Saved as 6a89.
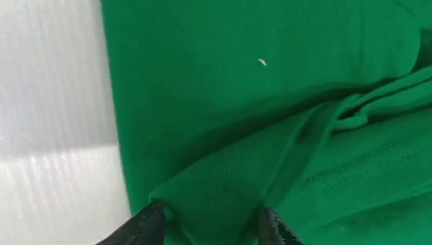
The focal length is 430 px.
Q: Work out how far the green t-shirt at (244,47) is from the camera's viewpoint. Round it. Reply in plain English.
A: Looks like 6 in.
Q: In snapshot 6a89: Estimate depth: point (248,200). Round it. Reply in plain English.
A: It's about 6 in away.
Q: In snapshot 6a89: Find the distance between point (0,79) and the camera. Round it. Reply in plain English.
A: I'd say 6 in.
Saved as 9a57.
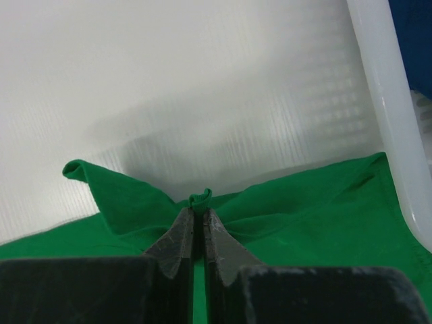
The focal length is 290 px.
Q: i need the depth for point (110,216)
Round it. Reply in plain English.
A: 7 in.
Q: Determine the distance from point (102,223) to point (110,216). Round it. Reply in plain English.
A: About 3 in, straight-line.
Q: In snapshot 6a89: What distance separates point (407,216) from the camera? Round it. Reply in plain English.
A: Depth: 8 in.
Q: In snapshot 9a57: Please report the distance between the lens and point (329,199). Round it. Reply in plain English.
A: The camera is 9 in from point (329,199).
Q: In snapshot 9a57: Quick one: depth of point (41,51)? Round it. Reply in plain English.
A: Somewhere near 9 in.
